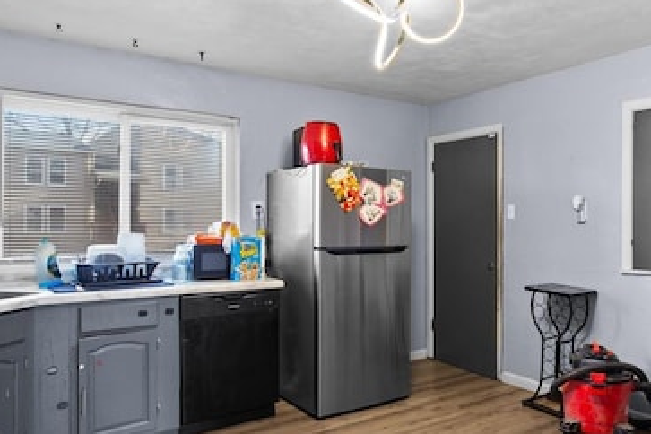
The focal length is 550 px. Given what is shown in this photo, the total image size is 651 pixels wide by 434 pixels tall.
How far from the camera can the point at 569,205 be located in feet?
12.1

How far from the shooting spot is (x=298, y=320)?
3.77 meters

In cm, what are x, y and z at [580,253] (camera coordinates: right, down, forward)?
(178, 26, 361)

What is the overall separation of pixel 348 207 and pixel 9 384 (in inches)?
79.8

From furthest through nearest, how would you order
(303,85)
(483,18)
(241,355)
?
(303,85) > (241,355) > (483,18)

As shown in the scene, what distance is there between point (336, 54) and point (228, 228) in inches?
53.8

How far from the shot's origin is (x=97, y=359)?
10.4 feet

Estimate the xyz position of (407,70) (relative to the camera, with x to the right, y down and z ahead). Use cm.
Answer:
(62, -106, 400)

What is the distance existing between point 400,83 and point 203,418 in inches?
111

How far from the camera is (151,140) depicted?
4052 millimetres

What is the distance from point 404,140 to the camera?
500cm

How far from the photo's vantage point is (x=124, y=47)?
3780 millimetres

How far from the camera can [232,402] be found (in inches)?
137

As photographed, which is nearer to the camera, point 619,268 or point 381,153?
point 619,268

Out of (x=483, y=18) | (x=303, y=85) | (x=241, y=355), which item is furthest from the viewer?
(x=303, y=85)

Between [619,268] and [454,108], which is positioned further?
[454,108]

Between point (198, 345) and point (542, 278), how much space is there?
7.96ft

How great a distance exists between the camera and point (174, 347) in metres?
3.34

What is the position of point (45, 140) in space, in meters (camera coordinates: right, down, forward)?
(-1.69, -0.46, 3.75)

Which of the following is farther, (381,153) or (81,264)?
(381,153)

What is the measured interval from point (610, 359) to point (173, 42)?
10.8 ft

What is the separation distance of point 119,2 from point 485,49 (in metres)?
2.07

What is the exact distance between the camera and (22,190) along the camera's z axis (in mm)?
3666
